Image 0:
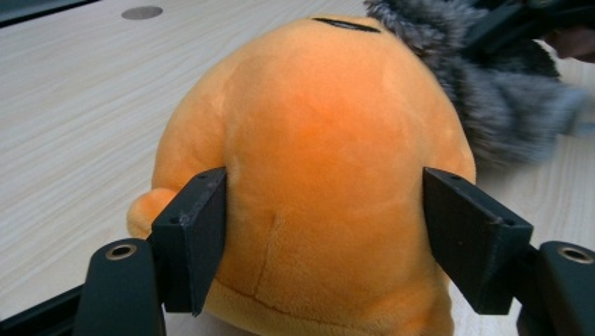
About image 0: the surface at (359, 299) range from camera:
7.7 centimetres.
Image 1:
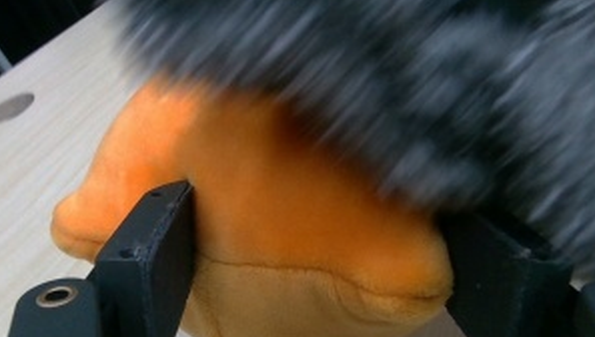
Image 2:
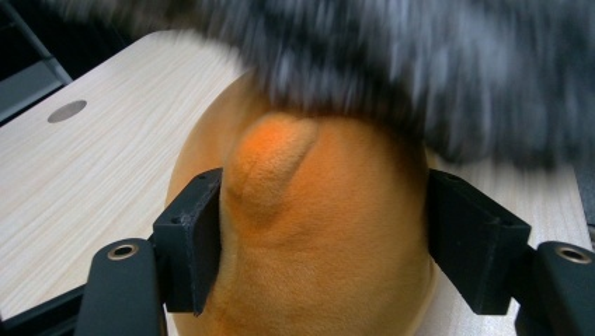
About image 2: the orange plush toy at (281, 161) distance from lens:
6.7 centimetres.
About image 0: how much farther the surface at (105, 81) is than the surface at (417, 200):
18.4 centimetres.
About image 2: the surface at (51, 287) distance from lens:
19.9 centimetres.
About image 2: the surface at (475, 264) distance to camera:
7.0 centimetres.
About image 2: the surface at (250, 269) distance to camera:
7.4 centimetres.
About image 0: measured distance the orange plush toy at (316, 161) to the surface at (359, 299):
3.6 centimetres.
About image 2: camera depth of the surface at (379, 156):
7.3 centimetres.
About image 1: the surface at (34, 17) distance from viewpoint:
171.2 centimetres.
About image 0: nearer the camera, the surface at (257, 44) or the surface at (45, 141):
The surface at (257, 44).
